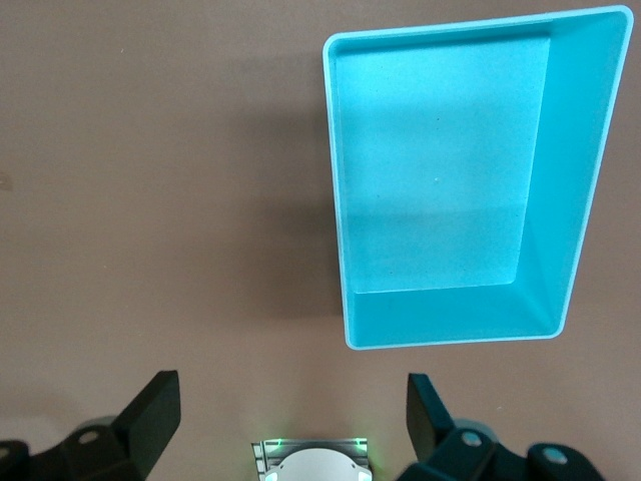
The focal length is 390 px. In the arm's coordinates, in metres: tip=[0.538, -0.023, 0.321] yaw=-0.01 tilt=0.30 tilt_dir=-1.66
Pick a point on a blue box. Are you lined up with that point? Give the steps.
Blue box: at (468, 127)
Spot straight below the gripper: (316, 182)
Offset right in the image ≈ 0.169 m
Offset up in the image ≈ 0.063 m
Image right, in the arm's axes = (cos(yaw), sin(yaw)) = (cos(-0.01), sin(-0.01)) = (1.000, -0.010)
Image up, in the arm's axes = (-sin(yaw), cos(yaw)) = (0.010, 1.000)
Move = offset right · image right + offset up · image up = 0.169 · (1.000, -0.010) + 0.063 · (0.010, 1.000) = (0.170, 0.061) m
New position = tip + move = (0.538, -0.023) + (0.170, 0.061) = (0.708, 0.038) m
Length of the move = √(0.170² + 0.061²) = 0.181 m
Lined up (within 0.02 m)? 0.181 ≥ 0.02, so no
